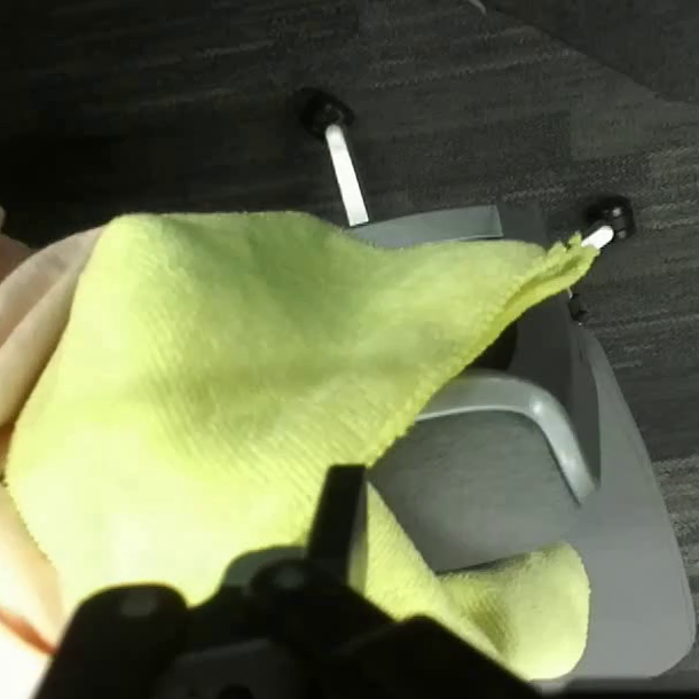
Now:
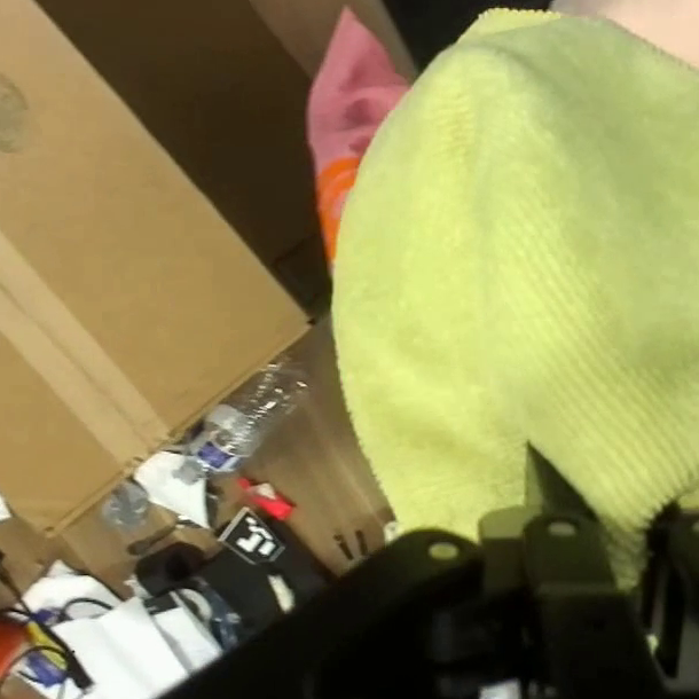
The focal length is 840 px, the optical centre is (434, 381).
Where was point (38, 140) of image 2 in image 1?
out of view
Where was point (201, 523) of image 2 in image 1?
out of view
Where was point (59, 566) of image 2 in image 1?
out of view
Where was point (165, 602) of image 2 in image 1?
out of view
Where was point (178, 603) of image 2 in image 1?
out of view
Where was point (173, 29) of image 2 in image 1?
out of view
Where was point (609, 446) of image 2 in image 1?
moved
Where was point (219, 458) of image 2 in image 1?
out of view
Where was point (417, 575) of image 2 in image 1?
on the gripper
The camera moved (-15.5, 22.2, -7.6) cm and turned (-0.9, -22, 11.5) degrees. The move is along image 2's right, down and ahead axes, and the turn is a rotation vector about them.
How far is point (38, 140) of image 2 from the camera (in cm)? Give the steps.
In image 1: out of view, so can't triangulate
Depth ~ 55.0 cm
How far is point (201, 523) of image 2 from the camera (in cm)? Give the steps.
In image 1: out of view, so can't triangulate
Depth ~ 103.9 cm
